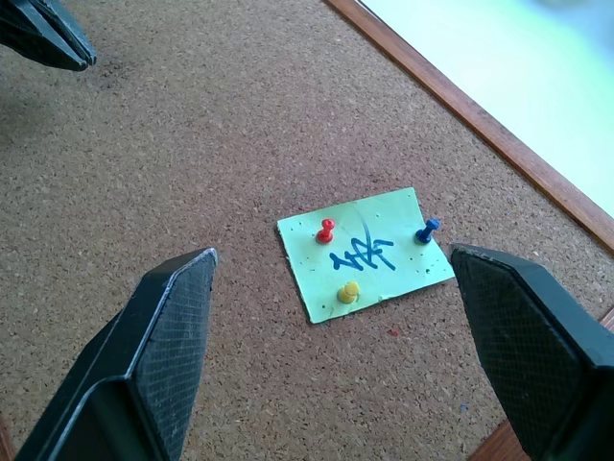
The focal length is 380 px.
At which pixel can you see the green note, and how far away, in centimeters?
[366,252], 18.4 centimeters

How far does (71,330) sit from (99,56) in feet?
0.56

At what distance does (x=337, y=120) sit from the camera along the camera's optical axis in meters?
0.22

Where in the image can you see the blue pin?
[427,231]

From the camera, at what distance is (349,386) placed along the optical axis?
0.510ft

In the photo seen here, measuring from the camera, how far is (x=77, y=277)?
16.8 cm

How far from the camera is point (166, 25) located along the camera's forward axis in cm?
25.3

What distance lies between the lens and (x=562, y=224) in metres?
0.20

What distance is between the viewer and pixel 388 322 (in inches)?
6.66

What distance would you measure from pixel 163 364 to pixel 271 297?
0.341 feet

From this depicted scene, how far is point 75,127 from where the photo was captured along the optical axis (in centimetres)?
20.7

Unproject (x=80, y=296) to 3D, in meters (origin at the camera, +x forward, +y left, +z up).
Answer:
(0.164, 0.097, -0.029)

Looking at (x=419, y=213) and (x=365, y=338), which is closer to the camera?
(x=365, y=338)

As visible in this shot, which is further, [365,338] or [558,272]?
[558,272]

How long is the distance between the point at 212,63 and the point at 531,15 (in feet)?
0.78

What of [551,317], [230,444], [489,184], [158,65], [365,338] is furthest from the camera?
[158,65]

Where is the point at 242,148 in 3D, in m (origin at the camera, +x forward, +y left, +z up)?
(0.209, 0.033, 0.045)

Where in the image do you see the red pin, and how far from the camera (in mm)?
(325, 231), 183 mm

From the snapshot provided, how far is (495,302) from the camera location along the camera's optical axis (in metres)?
0.08

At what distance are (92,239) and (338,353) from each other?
125 mm
